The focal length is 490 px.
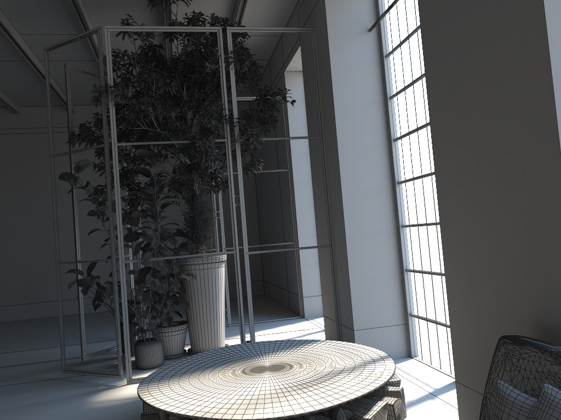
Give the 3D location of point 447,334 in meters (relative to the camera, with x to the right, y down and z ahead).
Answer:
(1.38, 1.04, 4.02)

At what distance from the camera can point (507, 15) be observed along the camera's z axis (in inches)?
88.1

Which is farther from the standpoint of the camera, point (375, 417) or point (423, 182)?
point (423, 182)

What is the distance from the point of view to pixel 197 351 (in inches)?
214

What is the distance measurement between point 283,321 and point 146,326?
1.95 metres

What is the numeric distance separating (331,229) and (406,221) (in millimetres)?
770

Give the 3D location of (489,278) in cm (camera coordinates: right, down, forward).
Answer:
(108, 35, 250)

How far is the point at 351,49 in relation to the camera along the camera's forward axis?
4.77m

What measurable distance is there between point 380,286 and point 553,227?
8.85 feet

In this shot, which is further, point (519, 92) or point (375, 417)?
point (375, 417)

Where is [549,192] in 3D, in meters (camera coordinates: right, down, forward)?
(1.14, -0.08, 2.06)

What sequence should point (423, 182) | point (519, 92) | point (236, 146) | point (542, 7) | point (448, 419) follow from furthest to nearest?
point (236, 146) → point (423, 182) → point (448, 419) → point (519, 92) → point (542, 7)

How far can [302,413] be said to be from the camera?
2.46 m

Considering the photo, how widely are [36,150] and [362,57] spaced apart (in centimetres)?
777

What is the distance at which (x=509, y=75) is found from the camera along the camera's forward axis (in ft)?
7.37

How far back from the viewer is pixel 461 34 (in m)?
2.60

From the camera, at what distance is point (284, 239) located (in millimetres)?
8251

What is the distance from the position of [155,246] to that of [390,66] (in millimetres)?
2813

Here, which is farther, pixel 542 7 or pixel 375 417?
pixel 375 417

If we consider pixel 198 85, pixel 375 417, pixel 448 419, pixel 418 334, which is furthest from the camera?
pixel 198 85

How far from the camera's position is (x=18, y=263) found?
31.9 ft

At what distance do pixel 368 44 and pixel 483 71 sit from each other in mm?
2559

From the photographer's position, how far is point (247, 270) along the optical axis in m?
4.78
